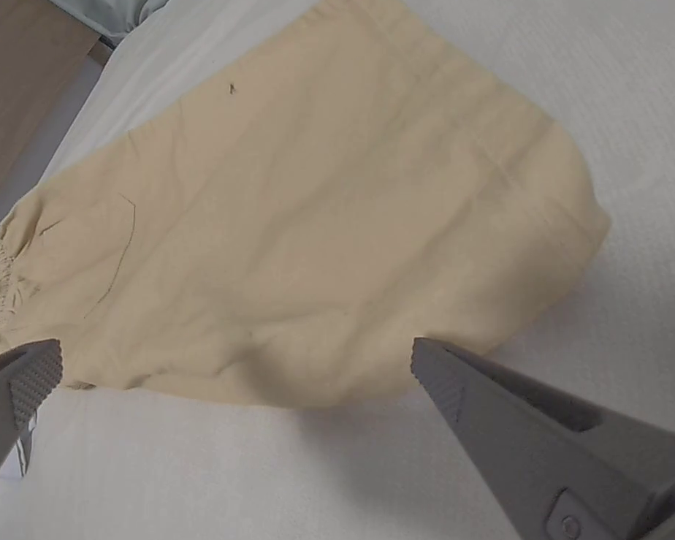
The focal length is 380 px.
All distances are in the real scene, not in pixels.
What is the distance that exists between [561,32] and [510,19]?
0.102 feet

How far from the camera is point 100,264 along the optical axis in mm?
275

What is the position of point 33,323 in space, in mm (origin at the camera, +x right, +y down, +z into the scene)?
(-250, 63, 263)

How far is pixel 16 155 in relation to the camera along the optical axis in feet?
2.482

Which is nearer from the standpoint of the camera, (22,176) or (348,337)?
(348,337)

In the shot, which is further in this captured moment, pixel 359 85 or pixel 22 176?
pixel 22 176

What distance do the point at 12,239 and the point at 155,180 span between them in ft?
0.668

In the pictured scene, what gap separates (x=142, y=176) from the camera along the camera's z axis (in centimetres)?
29.6

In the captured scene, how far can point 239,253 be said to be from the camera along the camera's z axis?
192 mm

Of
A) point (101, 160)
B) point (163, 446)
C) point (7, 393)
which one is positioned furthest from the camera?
point (101, 160)

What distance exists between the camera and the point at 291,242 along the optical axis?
6.90 inches

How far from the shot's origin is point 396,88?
179 millimetres

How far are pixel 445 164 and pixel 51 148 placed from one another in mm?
1161

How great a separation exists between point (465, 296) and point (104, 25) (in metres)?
1.428

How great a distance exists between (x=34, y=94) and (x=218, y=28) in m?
0.833

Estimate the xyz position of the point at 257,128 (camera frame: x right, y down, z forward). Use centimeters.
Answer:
(-5.2, -9.4, 24.1)

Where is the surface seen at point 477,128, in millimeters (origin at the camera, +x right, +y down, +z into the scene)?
(53, -48, 133)

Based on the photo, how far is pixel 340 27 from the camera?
0.224 meters

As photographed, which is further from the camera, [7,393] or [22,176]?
[22,176]

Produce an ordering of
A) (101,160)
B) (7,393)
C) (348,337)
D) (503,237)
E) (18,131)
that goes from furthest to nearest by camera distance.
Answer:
(18,131)
(101,160)
(348,337)
(503,237)
(7,393)

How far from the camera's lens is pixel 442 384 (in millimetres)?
98

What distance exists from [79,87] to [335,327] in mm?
1296

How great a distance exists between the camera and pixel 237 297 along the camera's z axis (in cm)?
17.7
